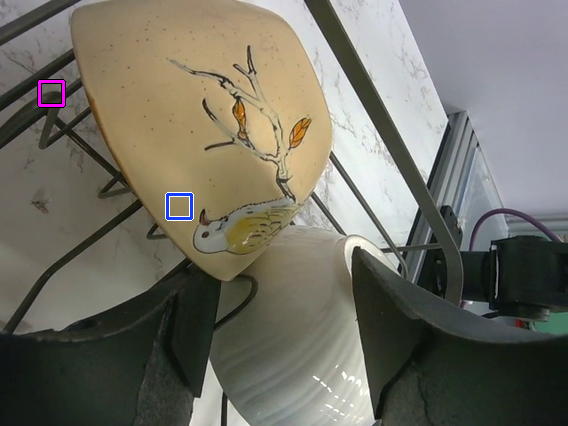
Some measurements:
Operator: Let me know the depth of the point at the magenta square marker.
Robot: Approx. 6.7 in.
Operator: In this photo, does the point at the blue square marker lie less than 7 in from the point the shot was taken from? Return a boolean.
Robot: True
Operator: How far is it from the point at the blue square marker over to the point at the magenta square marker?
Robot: Approx. 5.1 in.
